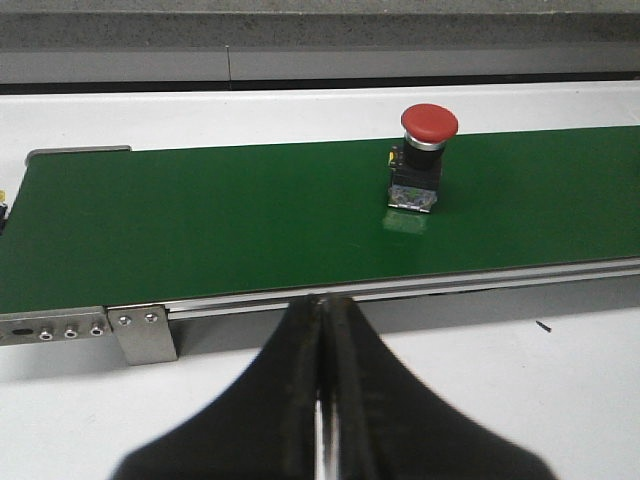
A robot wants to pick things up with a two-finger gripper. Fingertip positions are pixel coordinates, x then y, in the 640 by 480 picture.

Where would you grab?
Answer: [[379, 144], [462, 163]]

